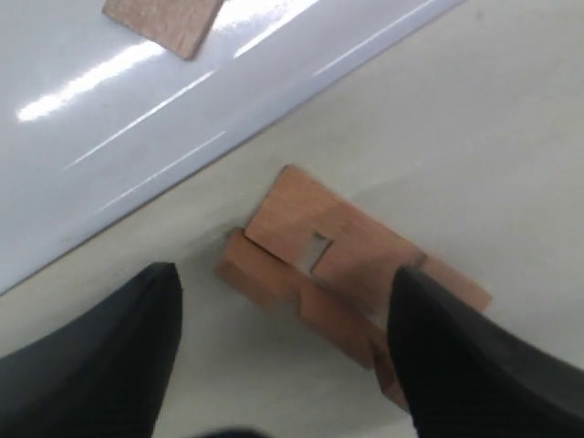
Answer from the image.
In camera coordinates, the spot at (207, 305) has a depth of 6 inches.
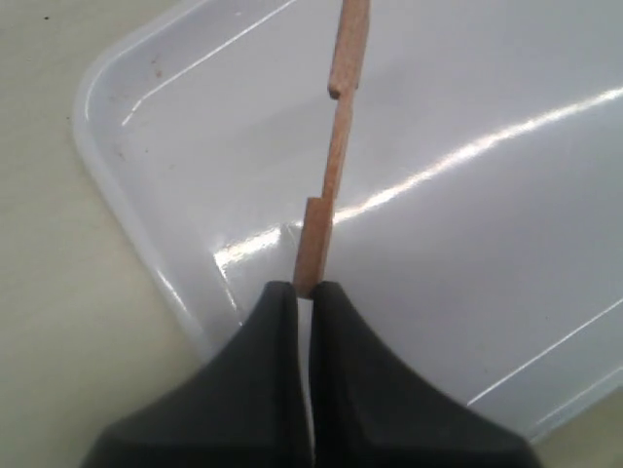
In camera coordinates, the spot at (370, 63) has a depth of 7 inches.
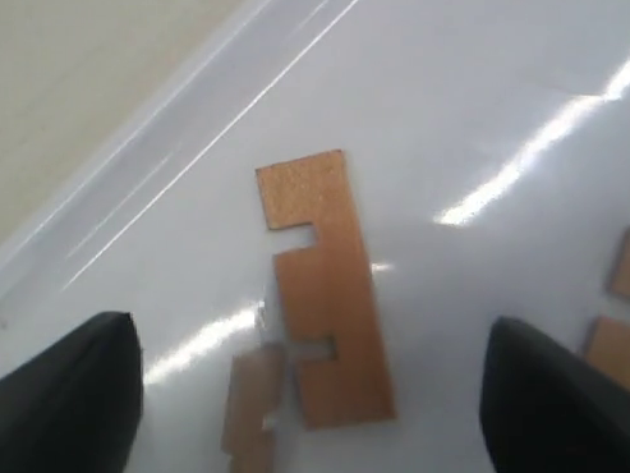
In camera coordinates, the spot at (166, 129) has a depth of 7 inches.
